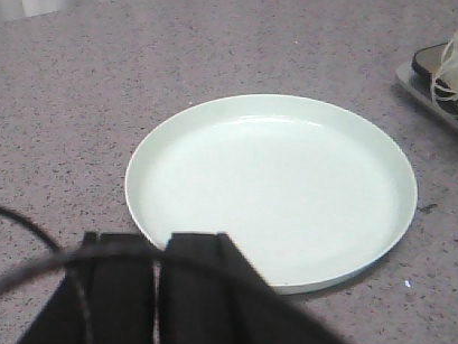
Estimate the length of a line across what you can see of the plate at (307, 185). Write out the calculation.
Real size ~ 17.9 cm
Edge pixels: (145, 139), (402, 233)
Size in pixels = sqrt((402 - 145)**2 + (233 - 139)**2) = 274 px
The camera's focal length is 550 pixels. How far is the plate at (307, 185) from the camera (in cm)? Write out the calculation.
Distance from the camera = focal length * real size / size in pixels = 550 * 17.9 / 274 = 35.9 cm
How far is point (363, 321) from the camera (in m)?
0.287
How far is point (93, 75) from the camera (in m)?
0.522
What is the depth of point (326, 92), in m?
0.456
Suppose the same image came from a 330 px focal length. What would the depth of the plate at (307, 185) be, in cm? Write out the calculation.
Distance from the camera = focal length * real size / size in pixels = 330 * 17.9 / 274 = 21.6 cm
